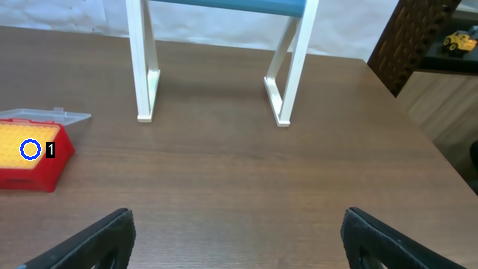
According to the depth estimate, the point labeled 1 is 0.34 m from the camera.
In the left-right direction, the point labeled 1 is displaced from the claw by 0.29 m to the left.
